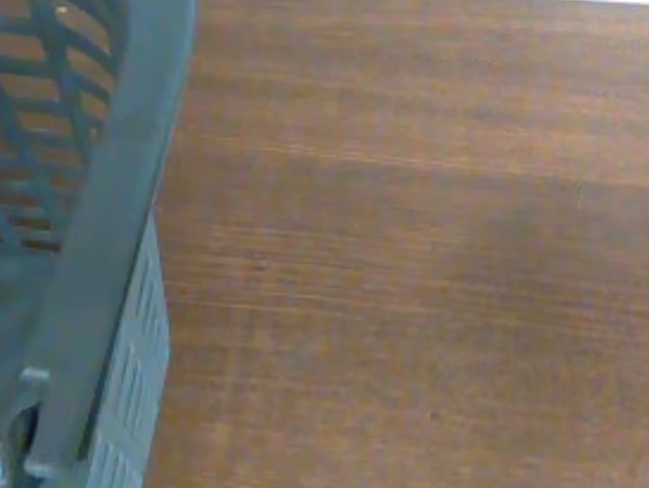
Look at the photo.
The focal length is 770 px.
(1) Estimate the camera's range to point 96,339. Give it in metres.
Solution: 0.160 metres
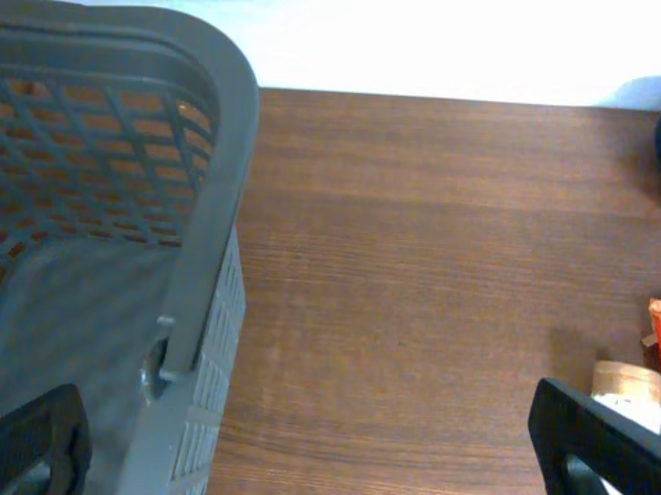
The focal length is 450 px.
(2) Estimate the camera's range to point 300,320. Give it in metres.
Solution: 0.447 metres
